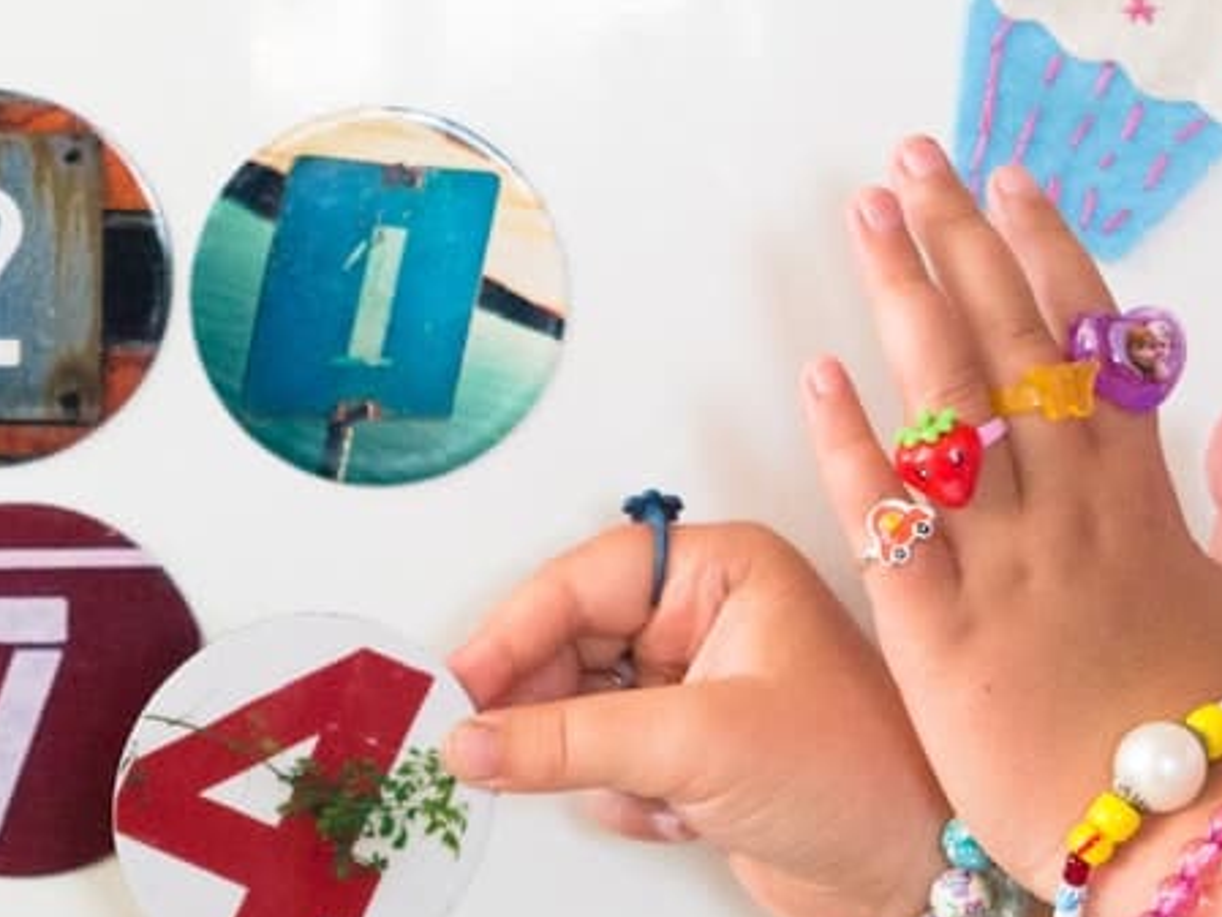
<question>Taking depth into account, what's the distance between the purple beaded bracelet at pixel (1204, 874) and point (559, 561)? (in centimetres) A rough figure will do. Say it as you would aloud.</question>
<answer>Fourteen centimetres</answer>
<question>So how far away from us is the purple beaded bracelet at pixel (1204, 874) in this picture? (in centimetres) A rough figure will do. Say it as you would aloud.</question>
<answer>Seventy-four centimetres</answer>
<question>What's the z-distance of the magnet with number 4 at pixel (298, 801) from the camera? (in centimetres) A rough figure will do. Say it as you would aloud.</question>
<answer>Seventy-eight centimetres</answer>
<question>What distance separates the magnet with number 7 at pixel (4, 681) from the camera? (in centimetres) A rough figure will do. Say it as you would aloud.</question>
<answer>Seventy-eight centimetres</answer>
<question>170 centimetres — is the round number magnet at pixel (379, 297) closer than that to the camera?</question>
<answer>Yes</answer>
